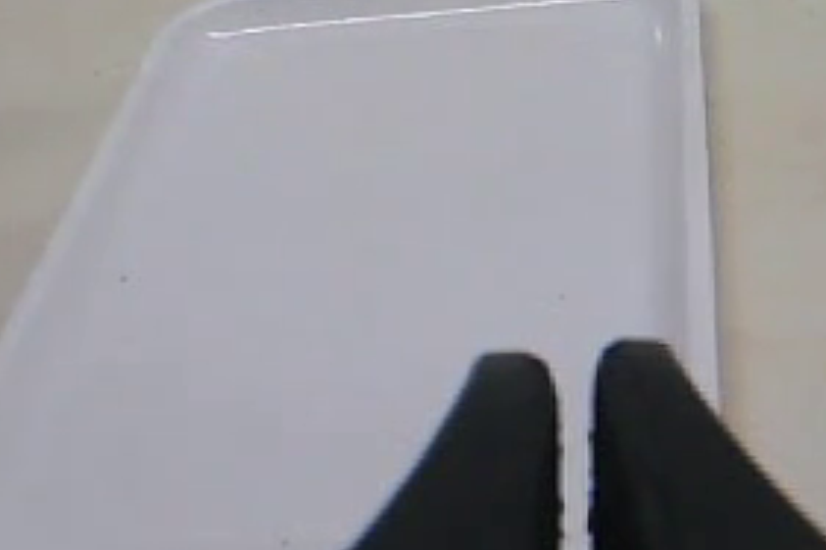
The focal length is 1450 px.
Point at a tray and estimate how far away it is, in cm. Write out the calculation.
Pixel: (357, 186)
Edges: (17, 304), (710, 259)
Span in the image = sqrt((710 - 17)^2 + (304 - 259)^2) = 694 px
Physical span ≈ 19.6 cm
Depth = focal length * physical span / span in the image = 1450 * 19.6 / 694 = 41.0 cm
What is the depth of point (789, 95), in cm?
46.4
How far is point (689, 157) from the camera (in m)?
0.43
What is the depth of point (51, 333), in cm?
41.1
